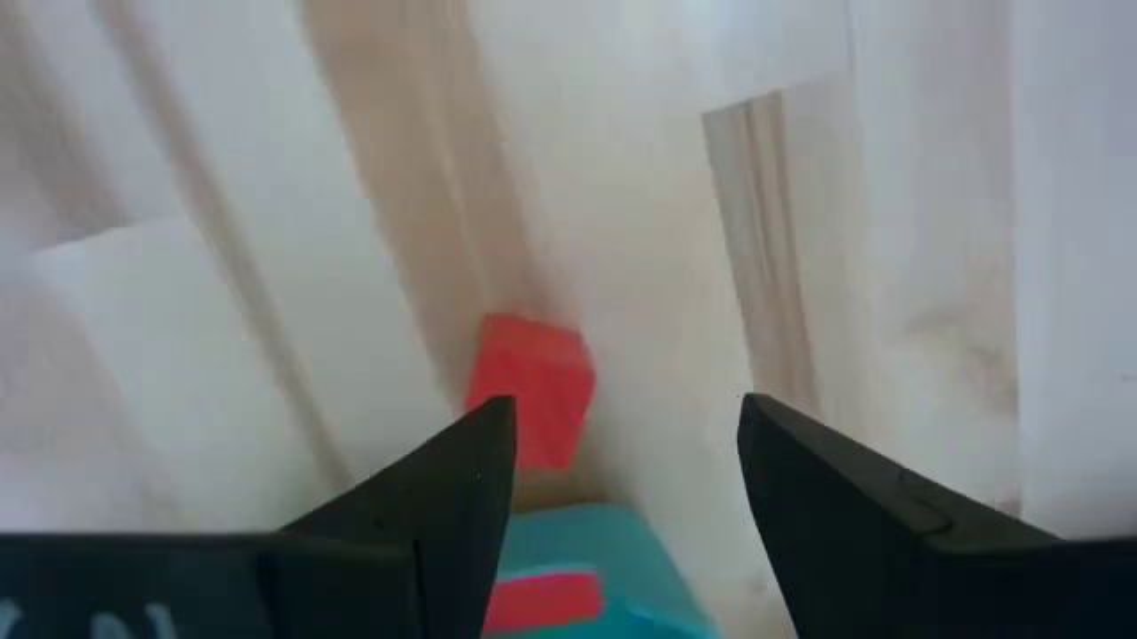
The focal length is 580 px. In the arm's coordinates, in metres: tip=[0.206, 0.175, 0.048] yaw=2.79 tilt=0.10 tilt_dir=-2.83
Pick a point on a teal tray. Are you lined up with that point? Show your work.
Teal tray: at (620, 551)
Where the gripper would land: (597, 321)
Gap right in the picture ≈ 0.004 m
Gap up in the picture ≈ -0.061 m
Picture right, in the arm's axes = (cos(yaw), sin(yaw)) = (cos(2.79), sin(2.79)) = (-0.939, 0.344)
Picture up, in the arm's axes = (-sin(yaw), cos(yaw)) = (-0.344, -0.939)
Move = gap right × picture right + gap up × picture up = 0.004 × (-0.939, 0.344) + (-0.061) × (-0.344, -0.939) = (0.017, 0.059) m
Goal = tip + move = (0.206, 0.175) + (0.017, 0.059) = (0.223, 0.234) m
Length of the move = √(0.017² + 0.059²) = 0.061 m
Lined up (within 0.02 m)? 0.061 ≥ 0.02, so no
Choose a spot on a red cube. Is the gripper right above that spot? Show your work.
Red cube: at (530, 391)
Where the gripper would land: (597, 321)
Gap right in the picture ≈ -0.020 m
Gap up in the picture ≈ -0.014 m
Picture right, in the arm's axes = (cos(yaw), sin(yaw)) = (cos(2.79), sin(2.79)) = (-0.939, 0.344)
Picture up, in the arm's axes = (-sin(yaw), cos(yaw)) = (-0.344, -0.939)
Move = gap right × picture right + gap up × picture up = -0.020 × (-0.939, 0.344) + (-0.014) × (-0.344, -0.939) = (0.024, 0.006) m
Goal = tip + move = (0.206, 0.175) + (0.024, 0.006) = (0.230, 0.181) m
Length of the move = √(0.024² + 0.006²) = 0.025 m
Lined up (within 0.02 m)? 0.025 ≥ 0.02, so no
